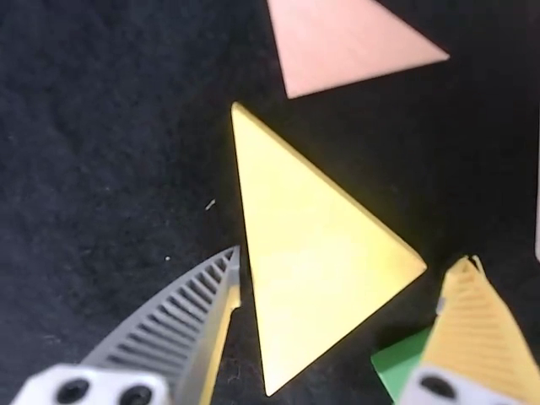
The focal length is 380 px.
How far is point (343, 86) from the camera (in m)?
0.087
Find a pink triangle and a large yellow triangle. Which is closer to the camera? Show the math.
Pink triangle: at (346, 38), depth ≈ 8.2 cm
Large yellow triangle: at (312, 254), depth ≈ 10.4 cm
Comparison: 8.2 < 10.4
Closer: pink triangle
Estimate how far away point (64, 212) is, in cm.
9.9
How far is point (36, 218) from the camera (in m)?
0.100
